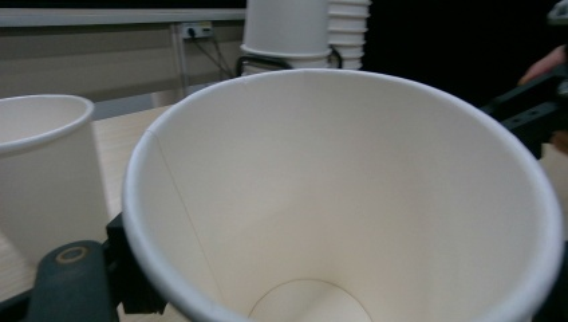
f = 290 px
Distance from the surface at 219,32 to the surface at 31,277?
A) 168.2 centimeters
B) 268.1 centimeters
A
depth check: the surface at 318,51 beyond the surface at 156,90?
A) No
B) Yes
A
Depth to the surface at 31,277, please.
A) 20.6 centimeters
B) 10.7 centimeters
A
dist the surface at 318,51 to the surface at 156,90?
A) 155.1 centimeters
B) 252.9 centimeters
A
